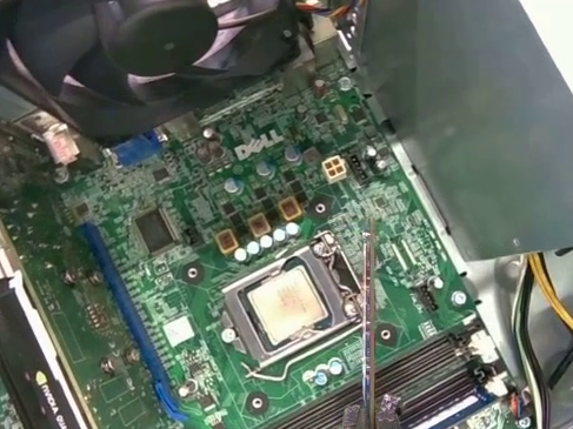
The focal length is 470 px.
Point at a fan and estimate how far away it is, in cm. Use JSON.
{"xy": [120, 44], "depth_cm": 14.6}
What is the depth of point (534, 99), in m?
0.128
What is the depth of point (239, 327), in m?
0.238
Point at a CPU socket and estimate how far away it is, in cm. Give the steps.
Pixel: (300, 299)
Edges: (236, 335), (352, 270)
Apparent span = √((352 − 236)² + (335 − 270)²) = 133 px
Real span ≈ 6.8 cm
Depth = focal length × real span ÷ apparent span = 470 × 6.8 ÷ 133 = 24.0 cm
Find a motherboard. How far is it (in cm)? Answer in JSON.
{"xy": [177, 267], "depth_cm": 24.4}
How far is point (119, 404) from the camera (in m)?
0.187
